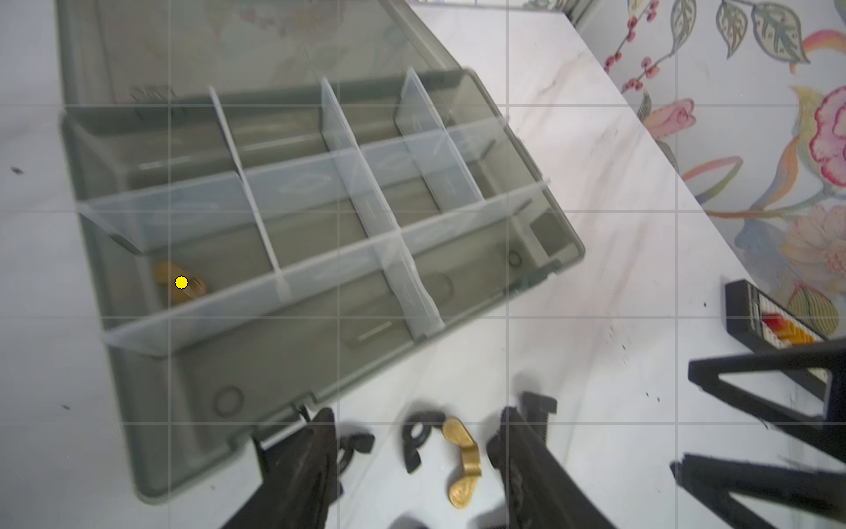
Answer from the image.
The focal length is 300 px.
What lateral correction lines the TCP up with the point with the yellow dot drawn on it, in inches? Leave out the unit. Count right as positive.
-5.5
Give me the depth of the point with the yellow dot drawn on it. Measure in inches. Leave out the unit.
6.9
